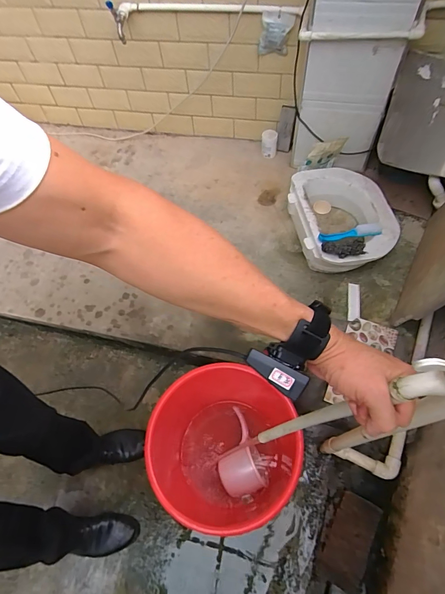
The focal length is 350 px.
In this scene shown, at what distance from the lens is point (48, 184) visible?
0.756ft

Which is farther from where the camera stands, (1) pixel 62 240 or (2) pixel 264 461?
(2) pixel 264 461

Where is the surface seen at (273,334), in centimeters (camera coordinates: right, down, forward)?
(5.1, 3.8, 35.0)

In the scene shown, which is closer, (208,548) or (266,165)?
(208,548)

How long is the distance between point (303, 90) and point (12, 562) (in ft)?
5.629

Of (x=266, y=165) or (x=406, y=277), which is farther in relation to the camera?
(x=266, y=165)

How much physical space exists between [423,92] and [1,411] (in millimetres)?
1646

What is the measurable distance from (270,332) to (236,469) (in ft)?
2.600

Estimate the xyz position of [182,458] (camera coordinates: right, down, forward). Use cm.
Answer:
(-12.0, 48.4, 104.0)

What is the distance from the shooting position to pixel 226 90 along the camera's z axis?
1550 millimetres

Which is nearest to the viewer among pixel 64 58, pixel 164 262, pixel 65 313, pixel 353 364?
pixel 164 262

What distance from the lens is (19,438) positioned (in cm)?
66.2

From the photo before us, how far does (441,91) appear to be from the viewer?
4.238 ft

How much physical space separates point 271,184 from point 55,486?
143.2 cm

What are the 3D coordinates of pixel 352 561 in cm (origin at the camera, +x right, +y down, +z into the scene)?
(33.1, 67.5, 88.2)

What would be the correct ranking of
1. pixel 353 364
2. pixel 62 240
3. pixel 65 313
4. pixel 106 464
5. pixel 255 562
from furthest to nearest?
pixel 65 313 → pixel 106 464 → pixel 255 562 → pixel 353 364 → pixel 62 240

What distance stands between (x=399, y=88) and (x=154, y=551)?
69.01 inches

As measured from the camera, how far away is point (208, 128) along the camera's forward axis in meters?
1.719

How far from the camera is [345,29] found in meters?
1.143

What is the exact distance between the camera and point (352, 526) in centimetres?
91.5

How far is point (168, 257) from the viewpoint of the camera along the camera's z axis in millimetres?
300

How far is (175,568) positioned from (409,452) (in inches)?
28.70

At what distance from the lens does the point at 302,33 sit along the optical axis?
117.3 centimetres
